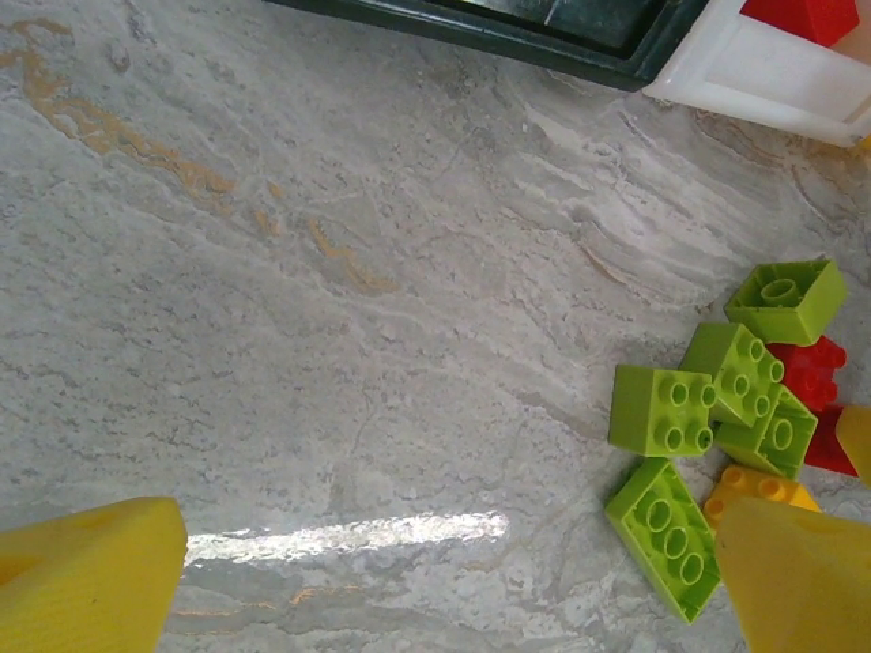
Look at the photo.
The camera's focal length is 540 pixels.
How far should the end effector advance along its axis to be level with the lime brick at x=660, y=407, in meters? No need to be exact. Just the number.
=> 0.09
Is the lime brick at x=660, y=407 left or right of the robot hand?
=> right
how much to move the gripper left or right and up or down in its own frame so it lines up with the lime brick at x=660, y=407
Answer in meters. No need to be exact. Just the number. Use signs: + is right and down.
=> 0.08, 0.04
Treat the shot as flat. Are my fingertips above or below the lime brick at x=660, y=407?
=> below
